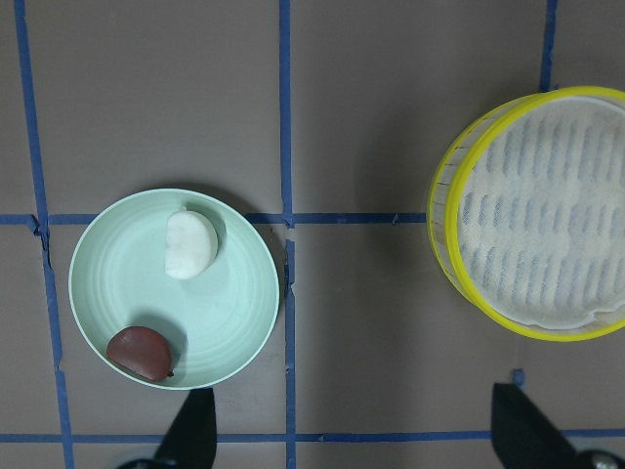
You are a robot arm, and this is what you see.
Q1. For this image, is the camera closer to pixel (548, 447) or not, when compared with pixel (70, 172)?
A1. yes

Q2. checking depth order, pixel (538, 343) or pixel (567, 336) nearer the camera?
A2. pixel (567, 336)

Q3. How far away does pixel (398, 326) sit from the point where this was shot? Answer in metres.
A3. 0.471

